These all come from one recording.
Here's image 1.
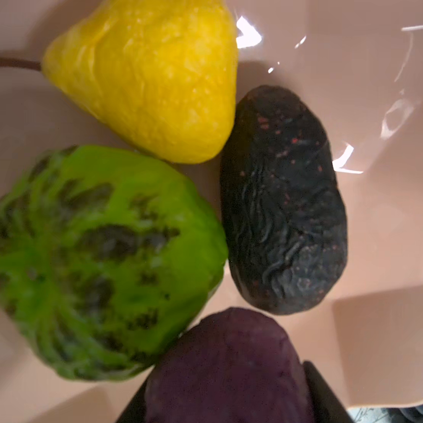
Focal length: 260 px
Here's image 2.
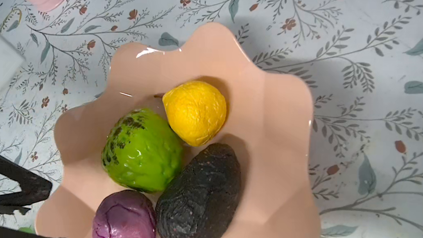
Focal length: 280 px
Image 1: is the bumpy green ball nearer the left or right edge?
left
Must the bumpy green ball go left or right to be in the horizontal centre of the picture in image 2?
right
